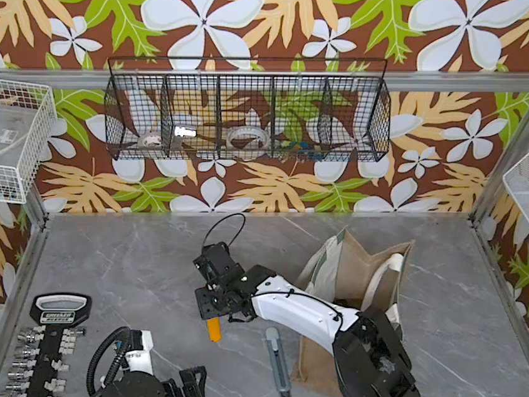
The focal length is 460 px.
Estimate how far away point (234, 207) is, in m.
1.258
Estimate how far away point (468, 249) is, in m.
1.166
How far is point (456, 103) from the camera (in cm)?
100.6
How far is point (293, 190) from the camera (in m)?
1.207
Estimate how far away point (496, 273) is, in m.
1.172
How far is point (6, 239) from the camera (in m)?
1.105
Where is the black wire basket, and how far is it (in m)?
(282, 110), 0.982 m
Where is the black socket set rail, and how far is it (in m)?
(34, 375), 0.930 m
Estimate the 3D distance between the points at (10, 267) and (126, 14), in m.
0.651
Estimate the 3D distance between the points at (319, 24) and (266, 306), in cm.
55.1
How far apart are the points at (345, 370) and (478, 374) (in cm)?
50.0
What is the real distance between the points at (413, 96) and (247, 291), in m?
0.599
